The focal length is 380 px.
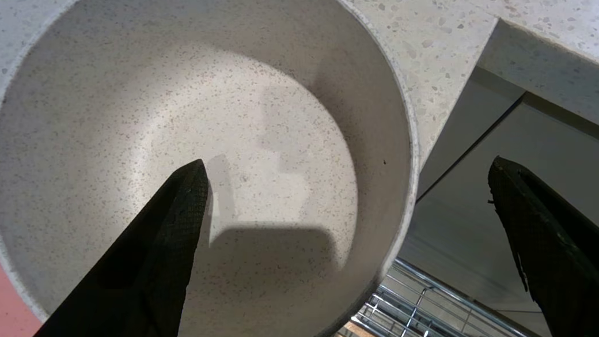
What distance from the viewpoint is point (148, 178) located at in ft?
0.577

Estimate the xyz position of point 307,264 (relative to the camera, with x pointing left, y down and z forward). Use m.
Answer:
(-0.003, 0.041, 0.160)

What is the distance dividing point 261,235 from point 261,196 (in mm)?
18

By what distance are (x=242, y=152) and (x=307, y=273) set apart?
0.064m

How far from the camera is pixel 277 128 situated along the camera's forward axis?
0.180 m

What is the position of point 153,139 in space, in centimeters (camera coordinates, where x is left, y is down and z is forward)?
(6.8, -1.3, 18.1)

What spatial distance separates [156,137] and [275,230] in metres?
0.071

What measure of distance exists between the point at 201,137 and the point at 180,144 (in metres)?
0.010

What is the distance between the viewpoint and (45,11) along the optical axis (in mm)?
211

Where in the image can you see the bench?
(435, 22)

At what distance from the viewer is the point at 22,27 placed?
208mm

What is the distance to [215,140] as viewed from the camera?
182mm

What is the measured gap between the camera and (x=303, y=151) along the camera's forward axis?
176 mm

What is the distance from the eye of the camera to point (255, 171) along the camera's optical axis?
17.7cm

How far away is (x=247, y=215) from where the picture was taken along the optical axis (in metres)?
0.172
